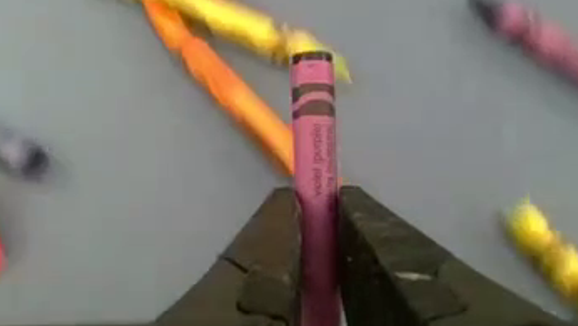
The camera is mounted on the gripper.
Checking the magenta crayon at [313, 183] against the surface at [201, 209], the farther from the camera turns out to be the surface at [201, 209].
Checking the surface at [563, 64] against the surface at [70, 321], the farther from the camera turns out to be the surface at [563, 64].
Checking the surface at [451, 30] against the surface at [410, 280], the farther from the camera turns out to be the surface at [451, 30].
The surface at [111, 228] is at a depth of 14.3 cm.
